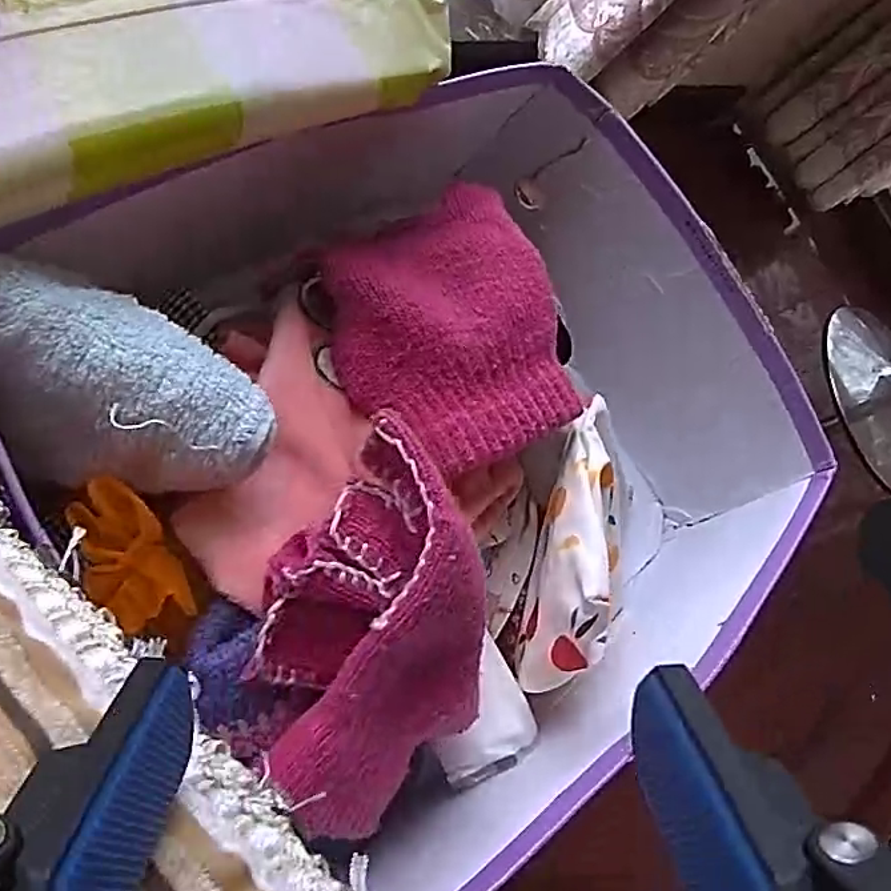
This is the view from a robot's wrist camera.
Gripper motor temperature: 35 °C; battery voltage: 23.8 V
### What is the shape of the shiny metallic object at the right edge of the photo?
Round and disc-like

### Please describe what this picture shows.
The picture shows an open white box with purple edges holding assorted fabric items, including magenta knitwear and a light blue fuzzy item, with two blue and black gripper jaws in the foreground.

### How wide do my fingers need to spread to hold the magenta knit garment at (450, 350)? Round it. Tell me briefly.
Somewhere near 4 inches.

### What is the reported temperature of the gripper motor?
The gripper motor temperature is 35 °C.

